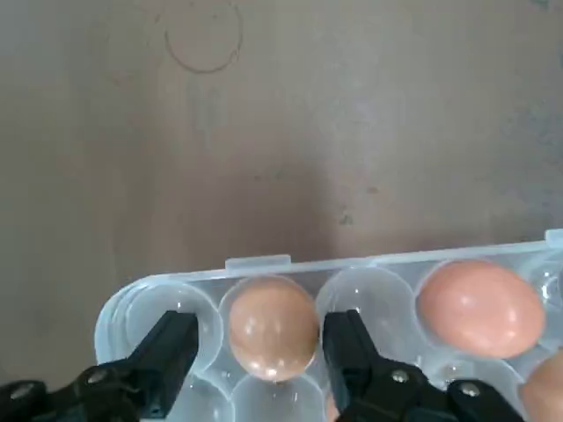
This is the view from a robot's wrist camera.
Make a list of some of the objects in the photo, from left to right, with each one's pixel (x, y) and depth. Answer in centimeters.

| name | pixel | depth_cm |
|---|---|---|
| brown egg | [274, 325] | 13.2 |
| clear plastic egg tray | [383, 289] | 16.9 |
| brown egg | [476, 307] | 14.0 |

